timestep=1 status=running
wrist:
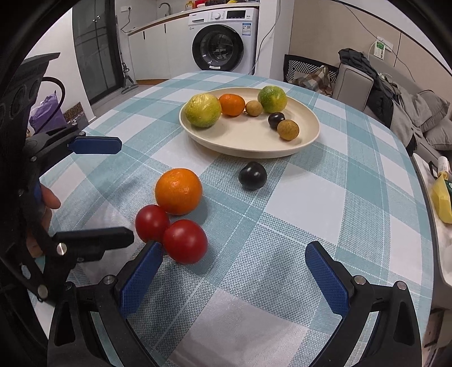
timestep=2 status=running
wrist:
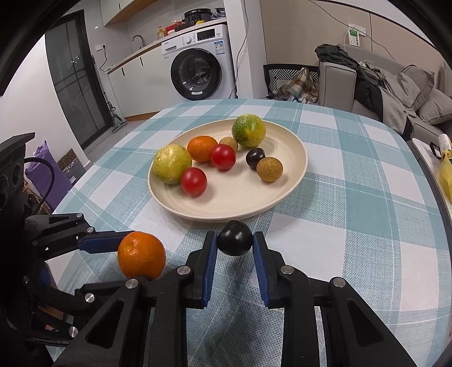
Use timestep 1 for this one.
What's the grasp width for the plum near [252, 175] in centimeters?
~2.6 cm

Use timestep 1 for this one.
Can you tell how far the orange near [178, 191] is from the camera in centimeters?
~13.0 cm

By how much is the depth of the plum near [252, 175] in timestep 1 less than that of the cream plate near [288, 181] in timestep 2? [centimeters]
3.9 cm

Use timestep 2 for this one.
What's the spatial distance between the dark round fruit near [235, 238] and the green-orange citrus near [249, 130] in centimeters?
~16.1 cm

